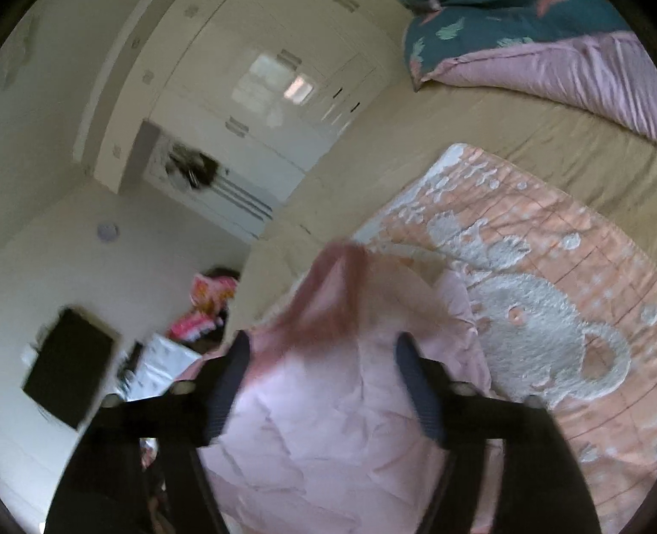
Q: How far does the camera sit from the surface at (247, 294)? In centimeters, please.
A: about 121.1 cm
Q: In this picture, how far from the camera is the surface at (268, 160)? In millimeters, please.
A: about 2363 mm
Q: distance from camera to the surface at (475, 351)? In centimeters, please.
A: about 21.8 cm
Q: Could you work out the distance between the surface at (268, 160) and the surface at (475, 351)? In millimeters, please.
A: about 2527 mm
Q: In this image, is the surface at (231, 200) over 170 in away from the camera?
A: no
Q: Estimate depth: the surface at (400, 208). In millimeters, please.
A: about 536 mm
